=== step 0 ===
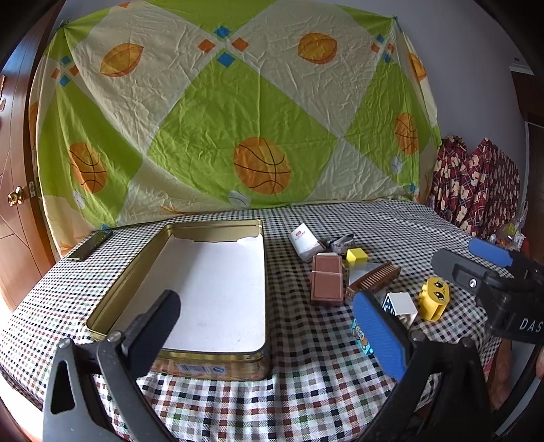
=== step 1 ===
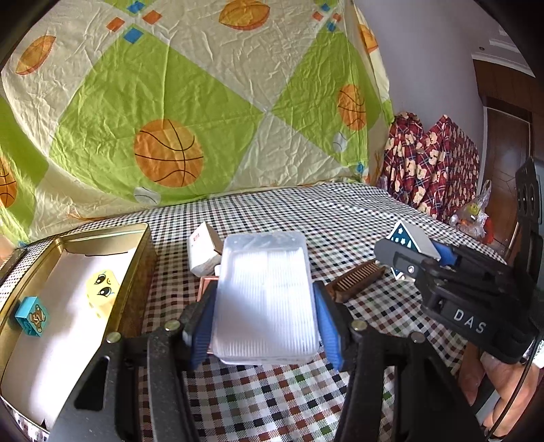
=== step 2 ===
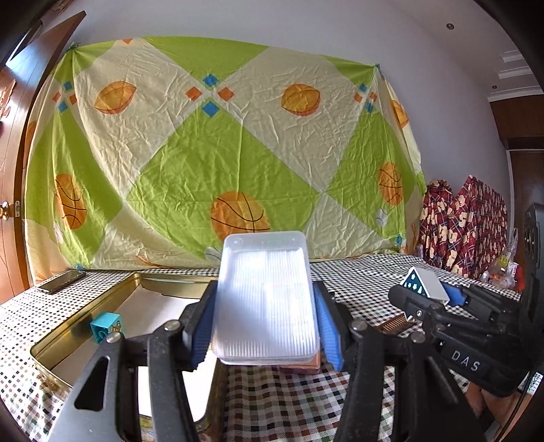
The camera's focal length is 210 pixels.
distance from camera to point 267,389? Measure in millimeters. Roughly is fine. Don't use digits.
one hundred fifty-nine millimetres
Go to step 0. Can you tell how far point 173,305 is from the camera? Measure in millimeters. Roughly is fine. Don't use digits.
ninety-six millimetres
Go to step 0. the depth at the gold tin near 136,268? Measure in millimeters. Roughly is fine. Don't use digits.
two hundred sixty-nine millimetres
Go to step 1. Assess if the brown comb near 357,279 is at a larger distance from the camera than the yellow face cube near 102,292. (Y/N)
Y
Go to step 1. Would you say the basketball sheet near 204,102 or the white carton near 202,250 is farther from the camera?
the basketball sheet
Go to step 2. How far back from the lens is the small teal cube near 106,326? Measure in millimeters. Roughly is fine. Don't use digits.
one hundred seventy-six millimetres
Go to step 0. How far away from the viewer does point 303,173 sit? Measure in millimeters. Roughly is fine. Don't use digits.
five hundred sixty-one millimetres
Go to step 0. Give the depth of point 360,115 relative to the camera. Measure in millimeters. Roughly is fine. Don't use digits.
five hundred nineteen millimetres
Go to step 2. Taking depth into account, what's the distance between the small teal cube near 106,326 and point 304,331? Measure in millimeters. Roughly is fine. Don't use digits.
two hundred thirty-four millimetres
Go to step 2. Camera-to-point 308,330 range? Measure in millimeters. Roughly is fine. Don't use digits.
ninety-three millimetres
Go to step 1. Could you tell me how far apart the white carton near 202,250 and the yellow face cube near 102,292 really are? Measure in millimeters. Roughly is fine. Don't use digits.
one hundred twenty-seven millimetres
